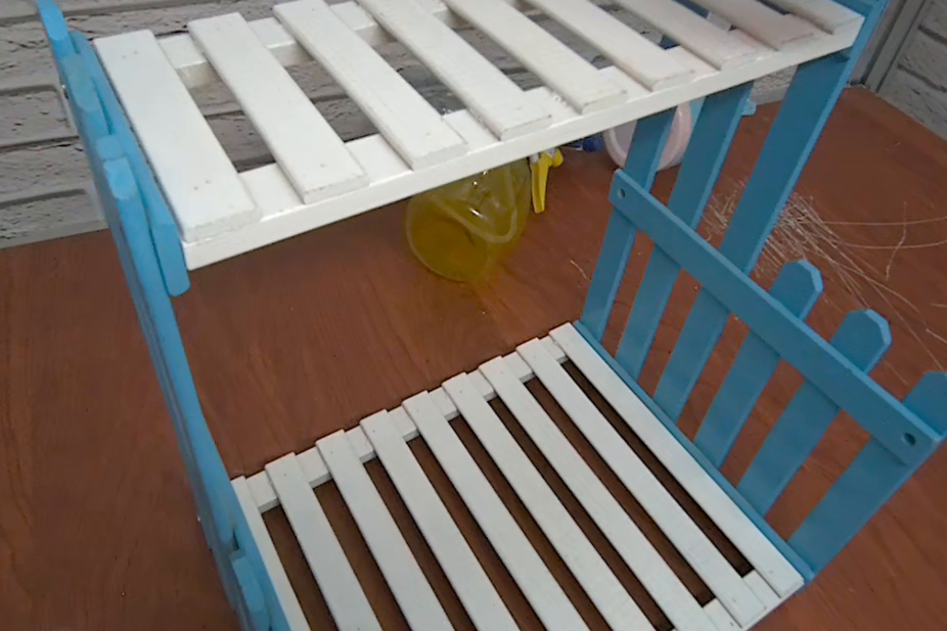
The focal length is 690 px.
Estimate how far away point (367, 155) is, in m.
0.195
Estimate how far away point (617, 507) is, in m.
0.417
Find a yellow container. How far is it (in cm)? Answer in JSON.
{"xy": [466, 219], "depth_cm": 52.2}
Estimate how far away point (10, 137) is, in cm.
54.4
